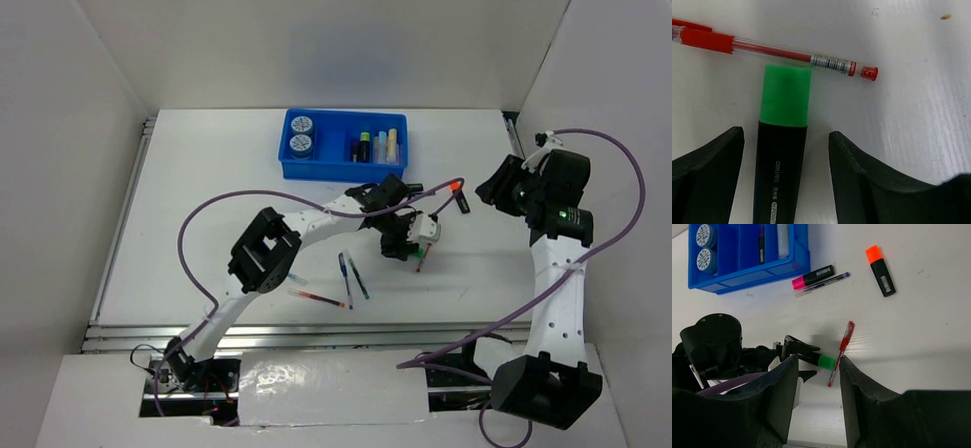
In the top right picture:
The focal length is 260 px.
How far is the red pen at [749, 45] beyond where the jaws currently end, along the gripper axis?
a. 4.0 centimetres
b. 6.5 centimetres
a.
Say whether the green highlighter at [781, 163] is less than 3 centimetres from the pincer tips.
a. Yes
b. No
a.
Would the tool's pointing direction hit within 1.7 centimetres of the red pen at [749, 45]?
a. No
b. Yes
a.
